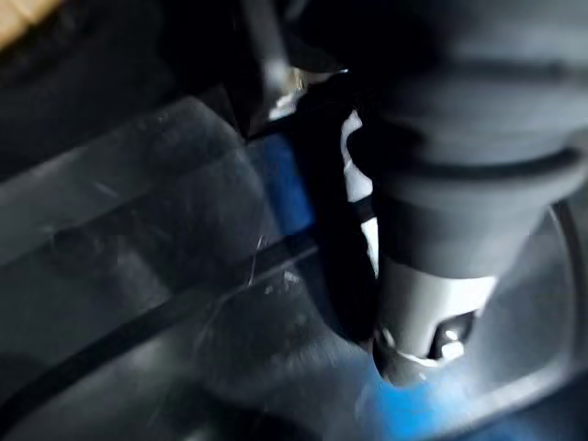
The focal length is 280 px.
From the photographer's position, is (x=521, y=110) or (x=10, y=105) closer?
(x=521, y=110)

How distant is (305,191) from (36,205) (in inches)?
3.99

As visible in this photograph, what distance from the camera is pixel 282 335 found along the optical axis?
4.33 inches

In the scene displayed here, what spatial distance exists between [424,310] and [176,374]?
0.096 m

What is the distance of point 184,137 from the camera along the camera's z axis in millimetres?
104

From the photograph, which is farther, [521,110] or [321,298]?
[321,298]

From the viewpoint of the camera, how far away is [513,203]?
6.0 centimetres

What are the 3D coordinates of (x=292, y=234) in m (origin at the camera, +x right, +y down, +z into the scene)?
(-0.004, 0.002, 0.105)

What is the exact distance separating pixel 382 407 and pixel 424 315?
0.067 metres

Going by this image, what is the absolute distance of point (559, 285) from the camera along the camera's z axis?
122 millimetres

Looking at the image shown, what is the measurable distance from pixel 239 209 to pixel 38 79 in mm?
91

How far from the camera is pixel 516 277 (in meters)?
0.121

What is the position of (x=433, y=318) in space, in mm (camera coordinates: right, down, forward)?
(34, 24, 73)

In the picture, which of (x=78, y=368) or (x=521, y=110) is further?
(x=78, y=368)

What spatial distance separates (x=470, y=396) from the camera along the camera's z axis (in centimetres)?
12.4

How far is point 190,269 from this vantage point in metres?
0.108

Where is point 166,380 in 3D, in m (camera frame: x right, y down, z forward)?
(-0.053, 0.060, 0.110)

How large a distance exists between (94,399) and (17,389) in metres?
0.029

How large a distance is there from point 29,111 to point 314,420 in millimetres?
163

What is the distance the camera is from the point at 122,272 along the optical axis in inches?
4.29

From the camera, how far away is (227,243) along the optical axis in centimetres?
10.6
